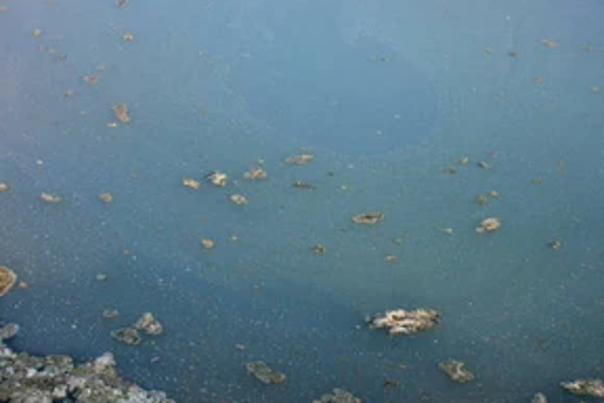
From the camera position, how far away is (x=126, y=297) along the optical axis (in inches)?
217

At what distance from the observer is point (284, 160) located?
6667 millimetres

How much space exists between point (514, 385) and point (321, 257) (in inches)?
58.8

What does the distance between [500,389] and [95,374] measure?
2.24m

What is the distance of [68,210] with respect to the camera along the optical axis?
6.17m

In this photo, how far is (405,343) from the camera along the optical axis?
526 centimetres

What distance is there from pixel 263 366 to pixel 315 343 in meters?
0.35

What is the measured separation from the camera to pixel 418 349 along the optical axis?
17.1ft

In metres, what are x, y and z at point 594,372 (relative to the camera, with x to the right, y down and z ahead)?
(1.68, 0.98, 5.12)

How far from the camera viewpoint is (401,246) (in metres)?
5.93

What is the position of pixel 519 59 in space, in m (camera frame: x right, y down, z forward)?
(2.06, -1.34, 8.24)

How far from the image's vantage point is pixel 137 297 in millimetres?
5514

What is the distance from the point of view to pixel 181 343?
17.1 feet

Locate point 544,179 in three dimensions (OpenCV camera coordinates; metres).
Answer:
(1.83, -0.17, 6.62)

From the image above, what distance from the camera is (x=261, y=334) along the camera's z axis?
5267 mm

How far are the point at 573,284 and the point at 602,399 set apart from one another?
95 cm

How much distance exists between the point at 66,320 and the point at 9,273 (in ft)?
1.90
